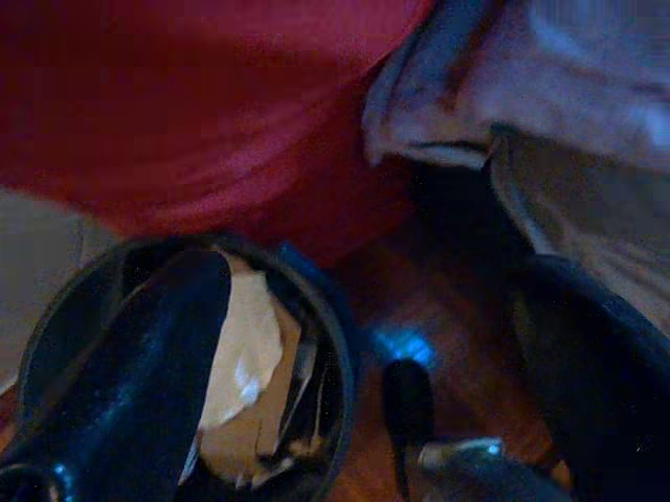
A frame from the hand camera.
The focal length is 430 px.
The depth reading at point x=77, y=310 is 34 cm.
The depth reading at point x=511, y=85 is 24 cm.
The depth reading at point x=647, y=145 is 21 cm.
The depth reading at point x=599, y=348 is 7 cm.
